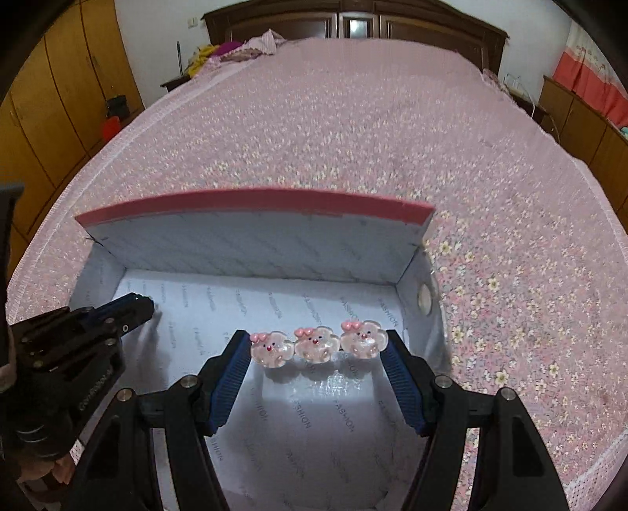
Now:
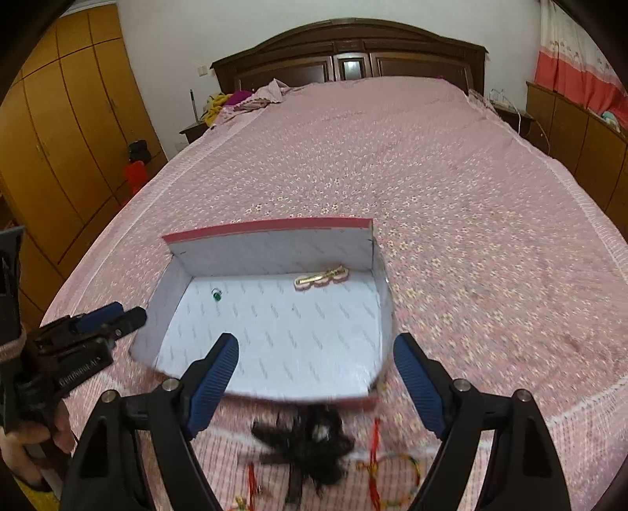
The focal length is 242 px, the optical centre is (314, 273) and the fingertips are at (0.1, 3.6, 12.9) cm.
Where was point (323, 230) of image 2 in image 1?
[326, 217]
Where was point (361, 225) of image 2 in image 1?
[410, 218]
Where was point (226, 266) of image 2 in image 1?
[166, 259]
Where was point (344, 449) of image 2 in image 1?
out of view
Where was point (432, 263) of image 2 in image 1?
[489, 287]
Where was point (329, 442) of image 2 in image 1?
out of view
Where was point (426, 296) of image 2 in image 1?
[477, 341]
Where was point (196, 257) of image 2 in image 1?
[124, 244]
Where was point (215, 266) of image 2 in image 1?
[151, 258]
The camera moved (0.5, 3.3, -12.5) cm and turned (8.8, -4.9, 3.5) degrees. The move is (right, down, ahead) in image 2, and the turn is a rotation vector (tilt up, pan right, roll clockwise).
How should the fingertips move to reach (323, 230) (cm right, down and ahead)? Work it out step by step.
Match in image 1: (326, 217)
Lens distortion: small
With the camera's turn undone = (326, 217) rotated by (-8.8, 4.9, -3.5) degrees = (344, 254)
Shift in y = 254 - 230 = 24 px
Pixels from centre = 254 - 273 = -19 px
Depth = (focal length × move down - pixels from centre × move ahead) / shift = (242 × 3.3 - (-19) × (-12.5)) / 24 = (798.6 - 237.5) / 24 = 561.1 / 24 = 23.4 cm
Right of the camera = (x - centre x) × depth / focal length = (323 - 314) × 23.4 / 242 = 0.9 cm
Down from the camera = (y - centre y) × depth / focal length = (230 - 273) × 23.4 / 242 = -4.2 cm
From the fingertips = (right, down, depth) - fingertips = (0.9, -4.2, 23.4) - (0.1, 3.6, 12.9) = (0.8, -7.8, 10.5) cm
If I closed now, would that point be between the fingertips? no
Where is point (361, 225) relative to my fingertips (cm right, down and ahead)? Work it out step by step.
Match in image 1: (410, 218)
Lens distortion: small
With the camera's turn undone = (410, 218) rotated by (-8.8, 4.9, -3.5) degrees = (430, 248)
Shift in x = 430 - 361 = 69 px
Pixels from centre = 430 - 314 = 116 px
Depth = (focal length × move right - pixels from centre × move ahead) / shift = (242 × 0.5 - 116 × (-12.5)) / 69 = (121 - (-1450)) / 69 = 1571 / 69 = 22.8 cm
Right of the camera ≈ 4.6 cm
Down from the camera ≈ -4.6 cm
From the fingertips = (right, down, depth) - fingertips = (4.6, -4.6, 22.8) - (0.1, 3.6, 12.9) = (4.5, -8.2, 9.9) cm
If I closed now, would that point be between the fingertips? no
